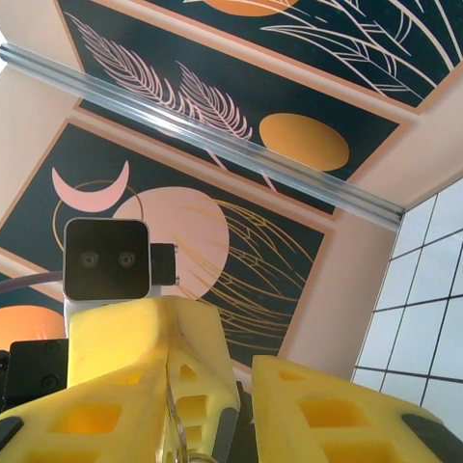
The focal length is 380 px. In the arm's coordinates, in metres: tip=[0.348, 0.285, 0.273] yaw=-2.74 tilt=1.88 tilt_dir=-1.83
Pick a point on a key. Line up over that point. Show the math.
Key: pixel (173, 417)
Spot straight below the gripper: (209, 376)
Gap right in the image ~ -0.014 m
Gap up in the image ~ 0.010 m (measured parallel to the ground, though from here the point appears below the landing spot)
Image right, in the arm's axes = (cos(yaw), sin(yaw)) = (cos(-2.74), sin(-2.74)) = (-0.920, -0.391)
Image up, in the arm's axes = (-sin(yaw), cos(yaw)) = (0.391, -0.920)
Move = gap right * image right + gap up * image up = -0.014 * (-0.920, -0.391) + 0.010 * (0.391, -0.920) = (0.017, -0.004) m
Target = tip + move = (0.348, 0.285) + (0.017, -0.004) = (0.365, 0.281) m
Length of the move = sqrt(0.017**2 + (-0.004)**2) = 0.017 m
Lined up before moving (within 0.02 m)? 0.017 < 0.02, so yes
